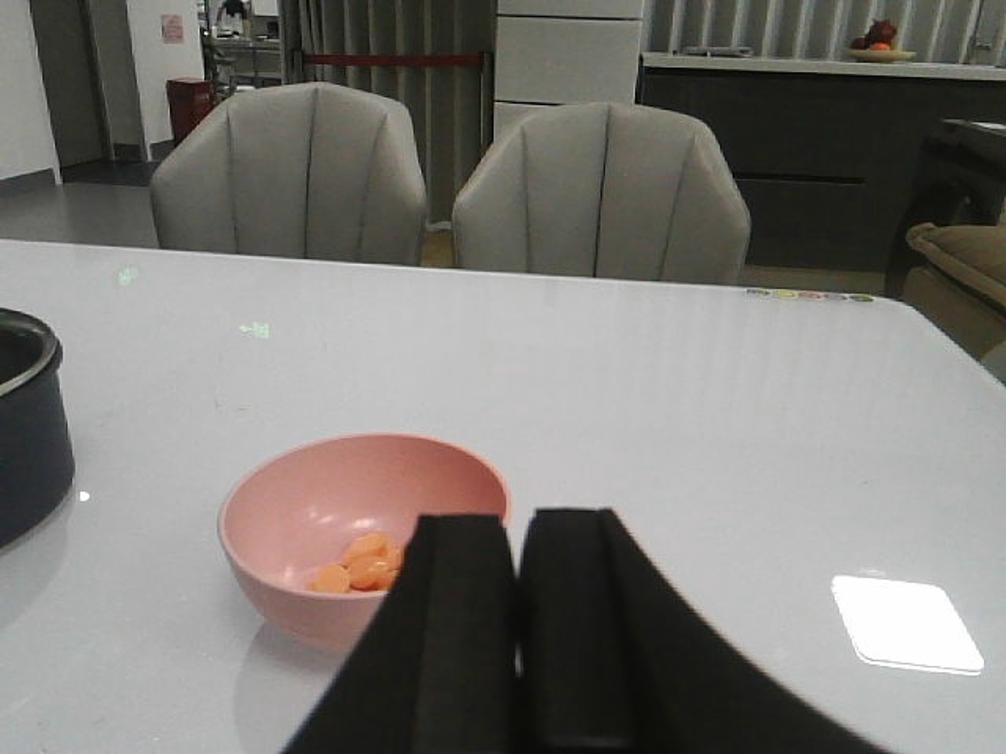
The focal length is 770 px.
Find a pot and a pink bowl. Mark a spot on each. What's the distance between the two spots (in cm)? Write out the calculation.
Pot: at (36, 454), depth ≈ 42.4 cm
Pink bowl: at (334, 490), depth ≈ 42.2 cm
Gap across the image ≈ 16.2 cm
Depth gap = 42.4 - 42.2 = 0.2 cm
Distance = √(gap across the image² + depth gap²) = √(16.2² + 0.2²) = 16.2 cm
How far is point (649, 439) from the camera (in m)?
0.56
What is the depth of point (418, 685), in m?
0.08
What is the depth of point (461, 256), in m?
1.28
